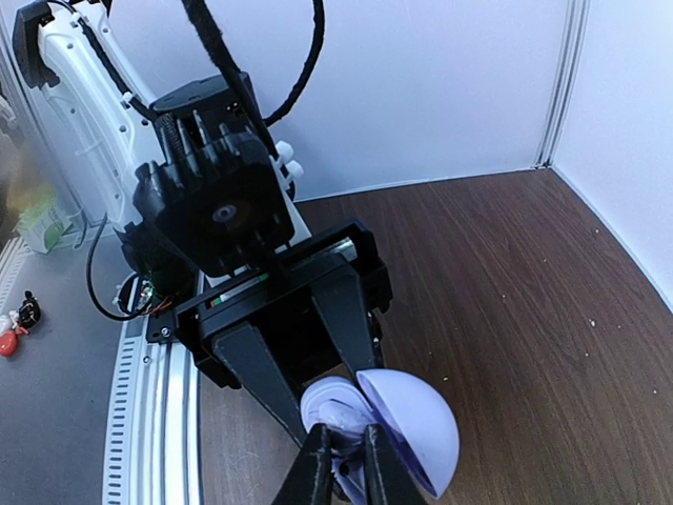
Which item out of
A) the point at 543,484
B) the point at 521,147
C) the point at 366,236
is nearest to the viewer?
the point at 366,236

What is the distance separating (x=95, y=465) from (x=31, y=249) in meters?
0.527

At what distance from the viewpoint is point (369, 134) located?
61.6 centimetres

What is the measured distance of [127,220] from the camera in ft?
1.168

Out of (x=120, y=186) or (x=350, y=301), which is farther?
(x=120, y=186)

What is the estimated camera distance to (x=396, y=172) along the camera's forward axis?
0.685m

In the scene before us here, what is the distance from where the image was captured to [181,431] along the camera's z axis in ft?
1.125

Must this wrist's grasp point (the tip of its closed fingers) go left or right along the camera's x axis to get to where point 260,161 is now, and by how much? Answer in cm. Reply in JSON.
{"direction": "left", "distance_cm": 2.2}

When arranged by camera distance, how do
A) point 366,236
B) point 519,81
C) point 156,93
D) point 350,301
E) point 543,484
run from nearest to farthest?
point 350,301 → point 366,236 → point 543,484 → point 156,93 → point 519,81

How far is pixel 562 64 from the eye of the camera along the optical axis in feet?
1.827

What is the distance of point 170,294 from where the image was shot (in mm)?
465

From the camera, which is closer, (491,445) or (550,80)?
(491,445)

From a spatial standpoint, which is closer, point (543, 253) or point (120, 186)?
point (120, 186)

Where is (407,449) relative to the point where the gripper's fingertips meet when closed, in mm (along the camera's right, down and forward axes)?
(16, 0, -6)

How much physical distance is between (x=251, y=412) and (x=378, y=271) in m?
0.285

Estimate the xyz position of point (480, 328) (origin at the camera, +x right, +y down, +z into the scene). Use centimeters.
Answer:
(17.5, 9.9, 42.2)

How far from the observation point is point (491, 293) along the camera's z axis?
1.511 feet

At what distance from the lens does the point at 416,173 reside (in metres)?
0.696

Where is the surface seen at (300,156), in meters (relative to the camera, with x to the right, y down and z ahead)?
(-0.074, -0.168, 0.620)

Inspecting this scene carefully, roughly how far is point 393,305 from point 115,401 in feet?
1.273

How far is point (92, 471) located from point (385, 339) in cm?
40.5

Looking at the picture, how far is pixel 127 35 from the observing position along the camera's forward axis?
0.403 m

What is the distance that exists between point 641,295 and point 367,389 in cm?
57.8

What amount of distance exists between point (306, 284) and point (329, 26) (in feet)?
1.579

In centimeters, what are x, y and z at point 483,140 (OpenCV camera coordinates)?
(29.0, -22.5, 67.0)

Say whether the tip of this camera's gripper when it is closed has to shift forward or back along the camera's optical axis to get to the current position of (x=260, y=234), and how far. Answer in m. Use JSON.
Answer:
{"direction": "forward", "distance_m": 0.020}

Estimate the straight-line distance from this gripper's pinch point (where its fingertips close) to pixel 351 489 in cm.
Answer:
1.9
